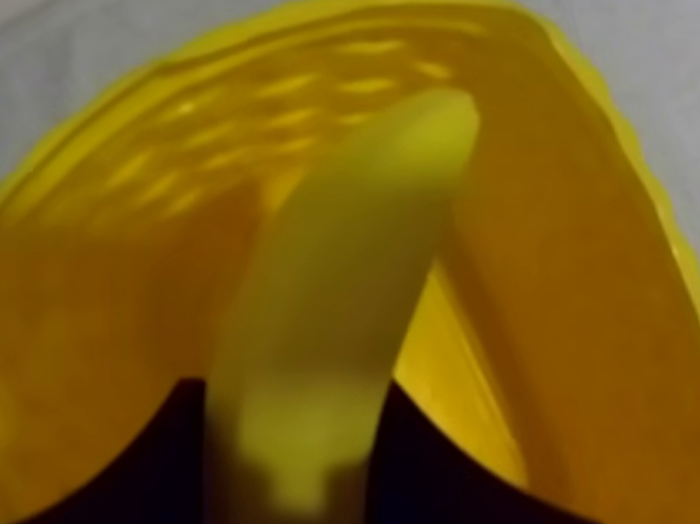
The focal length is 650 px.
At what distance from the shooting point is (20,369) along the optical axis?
0.562 feet

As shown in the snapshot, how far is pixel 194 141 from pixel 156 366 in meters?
0.093

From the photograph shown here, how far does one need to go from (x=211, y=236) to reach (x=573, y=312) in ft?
0.427

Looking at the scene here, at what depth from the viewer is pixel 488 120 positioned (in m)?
0.180

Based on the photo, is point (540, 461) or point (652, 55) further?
point (652, 55)

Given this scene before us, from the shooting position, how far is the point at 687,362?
0.489ft

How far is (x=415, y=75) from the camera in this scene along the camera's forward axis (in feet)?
0.585

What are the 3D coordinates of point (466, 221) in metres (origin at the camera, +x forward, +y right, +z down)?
(0.222, 0.041, -0.014)

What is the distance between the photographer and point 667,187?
26.0cm

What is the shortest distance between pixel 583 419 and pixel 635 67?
0.535 ft

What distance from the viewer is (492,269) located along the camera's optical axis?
0.223m

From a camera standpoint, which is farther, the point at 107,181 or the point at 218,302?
the point at 218,302

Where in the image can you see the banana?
(339, 291)

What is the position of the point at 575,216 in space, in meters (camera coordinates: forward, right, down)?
(0.167, 0.061, -0.012)

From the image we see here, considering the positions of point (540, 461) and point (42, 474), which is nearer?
point (42, 474)

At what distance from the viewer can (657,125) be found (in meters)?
0.264

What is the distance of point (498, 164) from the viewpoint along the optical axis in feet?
0.614

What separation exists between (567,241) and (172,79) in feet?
0.377
